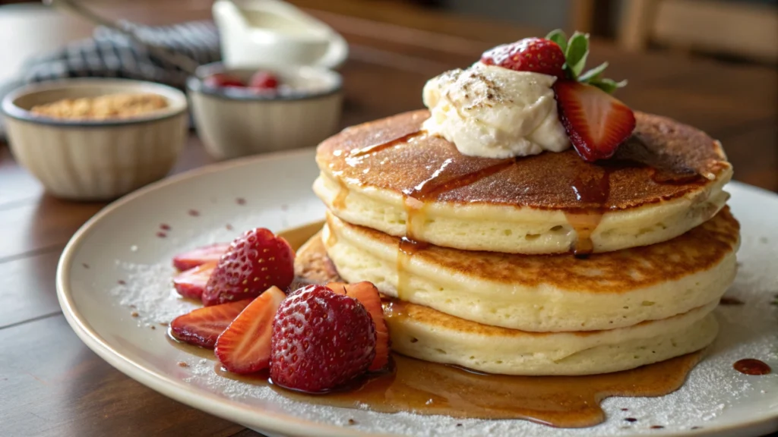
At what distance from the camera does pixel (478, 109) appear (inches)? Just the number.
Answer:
15.8
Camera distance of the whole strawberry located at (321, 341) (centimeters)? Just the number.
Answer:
36.0
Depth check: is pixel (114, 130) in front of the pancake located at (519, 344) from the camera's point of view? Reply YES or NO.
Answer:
NO
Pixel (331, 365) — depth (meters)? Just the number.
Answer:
0.360
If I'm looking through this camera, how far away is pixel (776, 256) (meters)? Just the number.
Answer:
0.458
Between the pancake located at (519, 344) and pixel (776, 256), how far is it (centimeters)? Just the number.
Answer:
12.9
